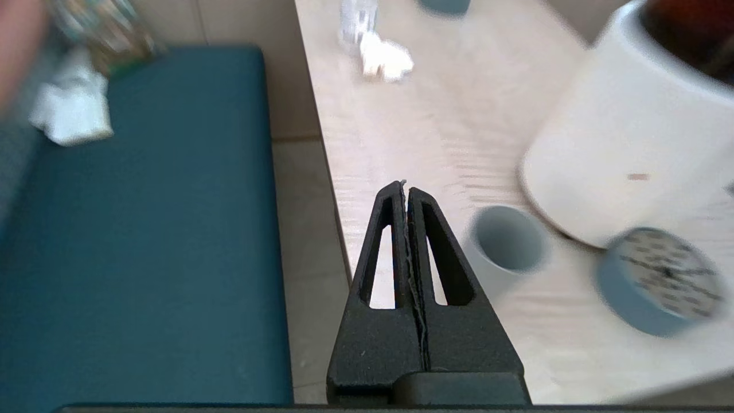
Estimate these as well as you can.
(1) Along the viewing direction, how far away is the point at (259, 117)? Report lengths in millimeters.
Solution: I'd estimate 1045 millimeters.
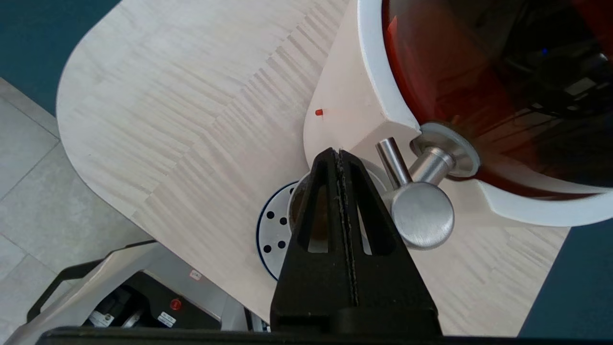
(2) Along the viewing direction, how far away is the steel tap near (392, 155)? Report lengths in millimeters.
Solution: I'd estimate 109 millimeters.
